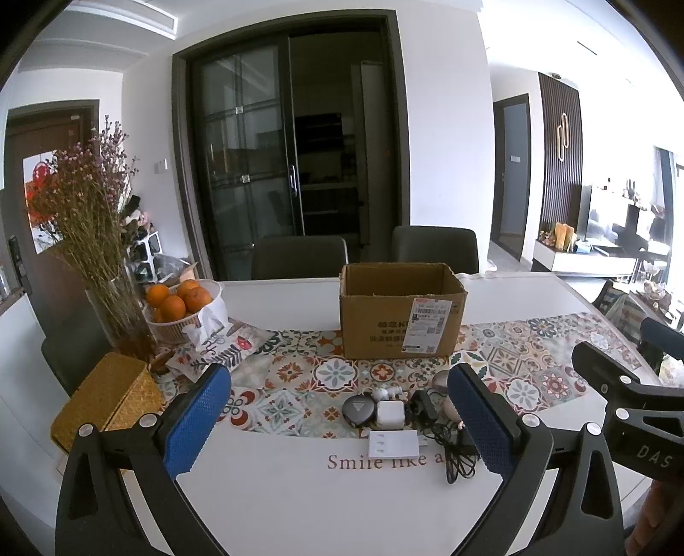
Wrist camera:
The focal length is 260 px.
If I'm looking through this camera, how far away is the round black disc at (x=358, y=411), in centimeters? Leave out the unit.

38.8

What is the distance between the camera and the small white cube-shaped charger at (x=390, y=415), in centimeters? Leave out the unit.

37.2

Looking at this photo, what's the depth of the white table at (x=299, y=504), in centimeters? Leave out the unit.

26.8

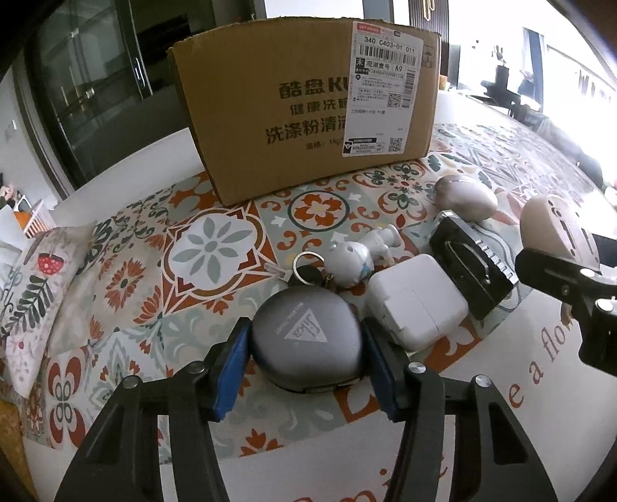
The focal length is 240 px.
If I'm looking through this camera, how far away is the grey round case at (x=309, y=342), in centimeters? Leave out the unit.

9.9

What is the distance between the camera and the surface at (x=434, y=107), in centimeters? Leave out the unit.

17.9

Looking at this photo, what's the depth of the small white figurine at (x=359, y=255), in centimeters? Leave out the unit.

12.8

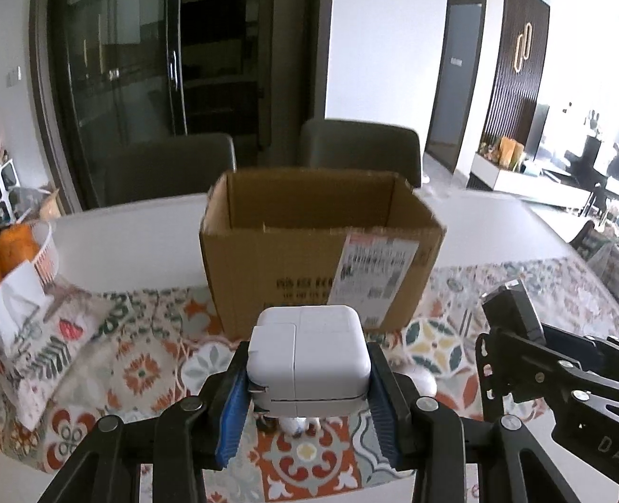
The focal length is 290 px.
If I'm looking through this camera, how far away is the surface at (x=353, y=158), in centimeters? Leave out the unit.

81.5

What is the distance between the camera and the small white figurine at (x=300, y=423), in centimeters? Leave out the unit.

23.8

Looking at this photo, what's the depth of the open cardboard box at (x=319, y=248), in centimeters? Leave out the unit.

25.6

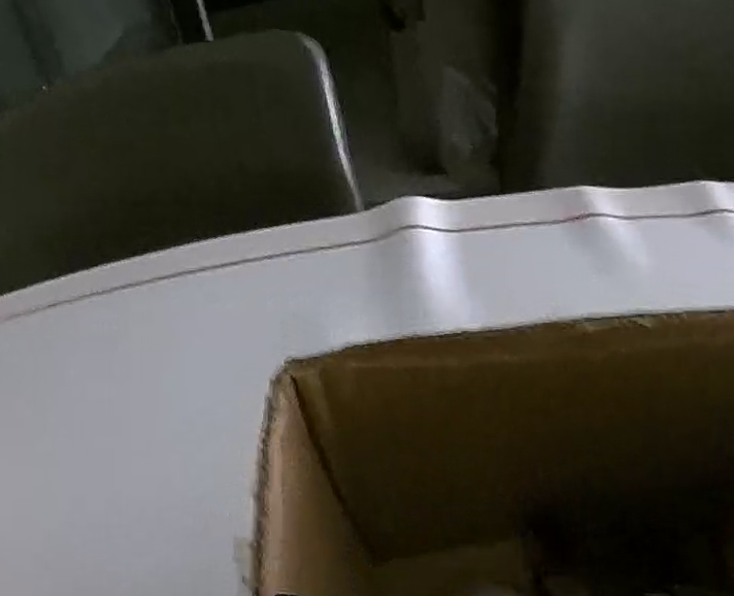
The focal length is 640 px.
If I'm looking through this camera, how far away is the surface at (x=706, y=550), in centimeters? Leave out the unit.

22.7

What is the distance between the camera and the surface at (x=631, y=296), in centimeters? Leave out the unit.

36.6

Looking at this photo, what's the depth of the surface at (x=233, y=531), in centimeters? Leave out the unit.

30.0

